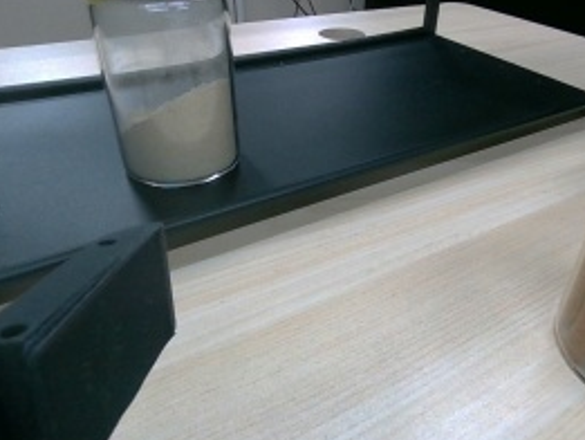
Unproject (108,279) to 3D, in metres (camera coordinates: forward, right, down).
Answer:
(0.076, -0.027, 0.009)

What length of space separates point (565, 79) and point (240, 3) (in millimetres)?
1676

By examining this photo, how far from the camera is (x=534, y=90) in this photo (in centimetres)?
37.4

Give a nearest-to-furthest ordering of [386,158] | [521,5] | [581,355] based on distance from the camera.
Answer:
1. [581,355]
2. [386,158]
3. [521,5]

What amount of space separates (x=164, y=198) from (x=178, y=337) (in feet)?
0.292

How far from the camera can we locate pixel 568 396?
157 mm

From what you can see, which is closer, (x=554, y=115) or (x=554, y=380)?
(x=554, y=380)

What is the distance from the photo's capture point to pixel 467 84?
38.6cm

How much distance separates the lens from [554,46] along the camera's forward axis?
521 millimetres

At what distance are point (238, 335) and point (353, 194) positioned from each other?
0.111 meters

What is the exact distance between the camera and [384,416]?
15.5cm

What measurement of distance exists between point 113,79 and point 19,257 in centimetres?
8.8

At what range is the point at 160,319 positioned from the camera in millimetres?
93

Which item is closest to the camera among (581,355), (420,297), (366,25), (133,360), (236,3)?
(133,360)

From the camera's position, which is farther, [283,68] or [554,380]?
[283,68]

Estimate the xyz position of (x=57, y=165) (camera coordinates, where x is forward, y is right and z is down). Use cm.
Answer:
(28.3, -12.7, -3.0)

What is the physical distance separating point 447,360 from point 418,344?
1.2cm

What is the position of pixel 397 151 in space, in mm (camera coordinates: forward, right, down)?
(292, 65, -42)

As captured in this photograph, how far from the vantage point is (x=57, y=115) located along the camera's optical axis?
0.337 meters

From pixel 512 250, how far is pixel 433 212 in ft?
0.147

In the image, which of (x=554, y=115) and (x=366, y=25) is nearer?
(x=554, y=115)

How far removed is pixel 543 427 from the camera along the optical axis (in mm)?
148

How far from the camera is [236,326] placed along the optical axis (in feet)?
0.621
